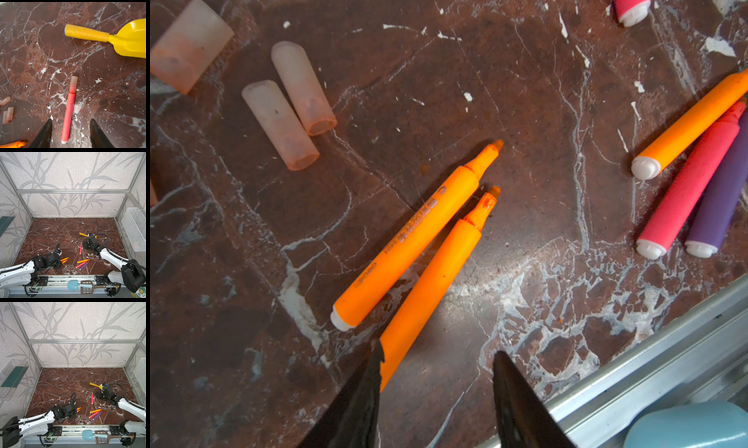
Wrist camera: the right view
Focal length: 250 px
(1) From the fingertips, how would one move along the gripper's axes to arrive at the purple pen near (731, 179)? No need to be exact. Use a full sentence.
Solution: The TCP reaches the purple pen near (731, 179) after a tool-frame translation of 19 cm right, 4 cm up and 10 cm forward.
